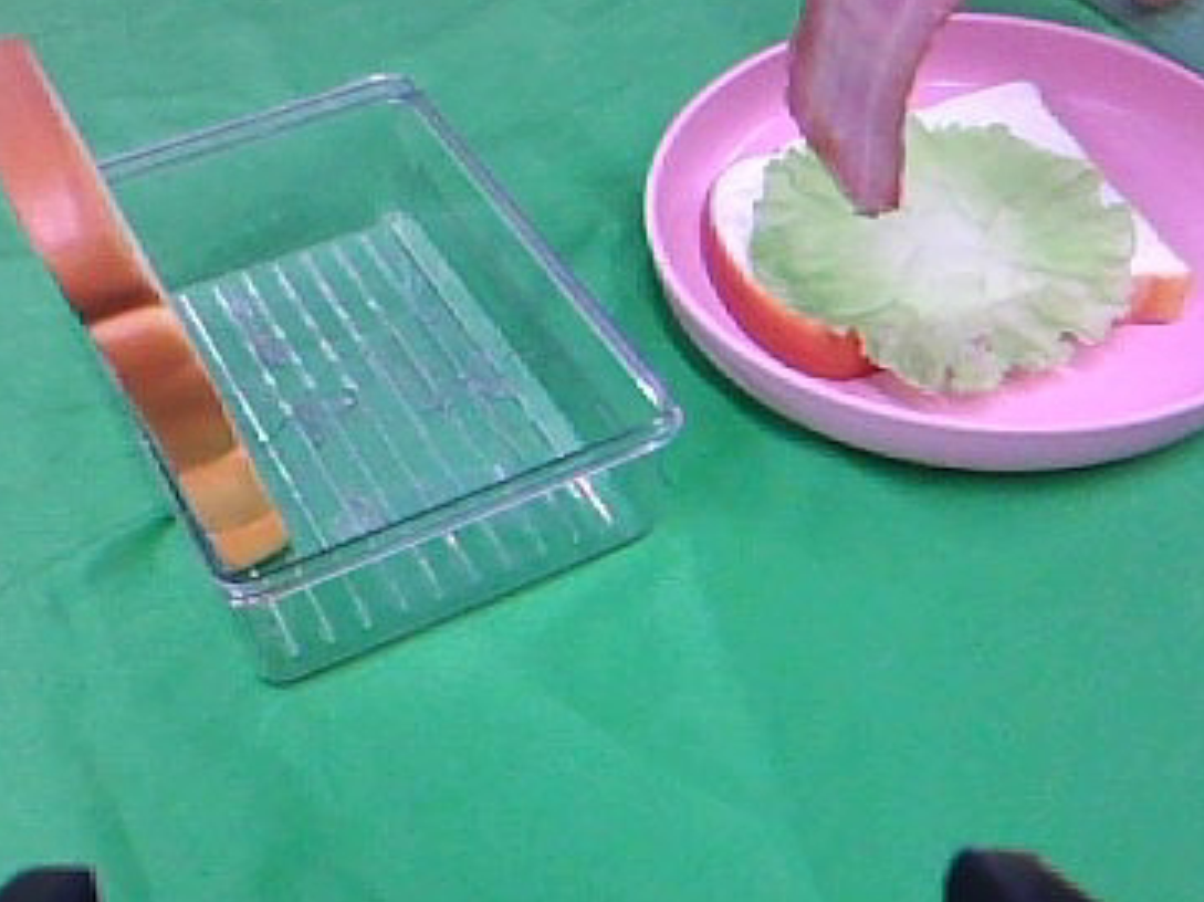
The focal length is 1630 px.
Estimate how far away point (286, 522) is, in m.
0.480
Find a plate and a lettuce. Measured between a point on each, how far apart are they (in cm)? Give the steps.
Plate: pixel (1202, 167), depth ≈ 54.9 cm
Lettuce: pixel (966, 286), depth ≈ 49.6 cm
Gap in the image plane ≈ 10.4 cm
Depth gap = 54.9 − 49.6 = 5.3 cm
Distance = √(gap in the image plane² + depth gap²) = √(10.4² + 5.3²) = 11.7 cm
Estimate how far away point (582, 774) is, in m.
0.421
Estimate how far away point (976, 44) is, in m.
0.583
